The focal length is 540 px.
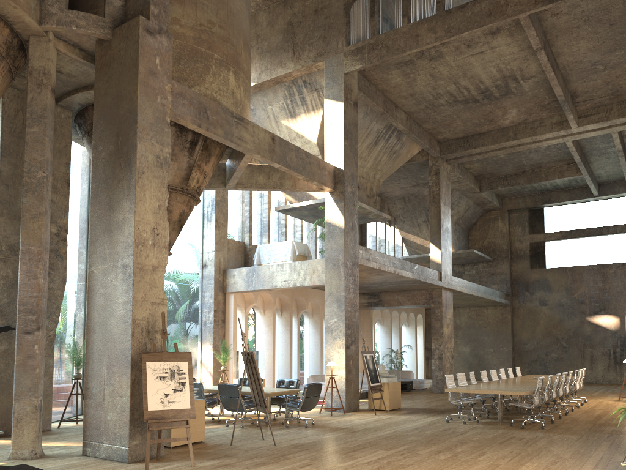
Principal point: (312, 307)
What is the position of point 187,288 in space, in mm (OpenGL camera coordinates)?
(-13241, 2019, -56625)

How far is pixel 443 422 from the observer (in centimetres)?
1163

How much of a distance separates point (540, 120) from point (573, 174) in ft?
17.8

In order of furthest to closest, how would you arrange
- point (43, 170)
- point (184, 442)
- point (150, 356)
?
point (184, 442) > point (43, 170) > point (150, 356)

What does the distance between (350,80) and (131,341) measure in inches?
398

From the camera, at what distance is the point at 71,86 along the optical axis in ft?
32.8

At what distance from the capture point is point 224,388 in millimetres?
10894

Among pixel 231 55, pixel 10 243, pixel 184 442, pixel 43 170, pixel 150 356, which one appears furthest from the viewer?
pixel 231 55

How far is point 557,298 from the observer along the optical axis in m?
26.4

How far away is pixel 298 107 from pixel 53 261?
28.9 ft

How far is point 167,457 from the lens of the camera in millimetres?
7850

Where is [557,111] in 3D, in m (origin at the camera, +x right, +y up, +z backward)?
(8.04, 6.43, -17.64)

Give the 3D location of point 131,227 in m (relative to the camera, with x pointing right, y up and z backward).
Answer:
(-2.60, 1.15, -7.70)

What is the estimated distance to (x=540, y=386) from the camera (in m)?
10.9

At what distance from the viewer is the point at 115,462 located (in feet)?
24.5

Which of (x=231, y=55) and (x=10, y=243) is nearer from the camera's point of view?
(x=10, y=243)

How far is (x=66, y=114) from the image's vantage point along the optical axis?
35.1 ft

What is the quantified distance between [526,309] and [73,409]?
99.2 ft

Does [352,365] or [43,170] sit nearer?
[43,170]

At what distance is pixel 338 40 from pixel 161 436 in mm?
11386

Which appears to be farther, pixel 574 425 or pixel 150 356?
pixel 574 425

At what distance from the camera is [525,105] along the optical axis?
17.2m

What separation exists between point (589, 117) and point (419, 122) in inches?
213
